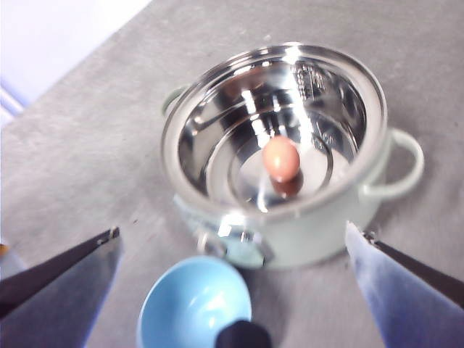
In gripper coordinates, how is the plate at (192, 304) offset from the fingertips?

left 2.0 inches, down 8.1 inches, forward 7.2 inches

What lateral offset do the fingertips have to make up to be aligned with the egg at (280, 159)?

right 1.9 inches

For the steamer at (291, 225), what's the left/right correction for the gripper?

right 1.8 inches

What is the remaining forward travel for the fingers to reach the steamer at (291, 225)?

approx. 5.1 inches

What's the approach-axis offset to the egg at (280, 159) from the fingertips?

approx. 9.1 inches

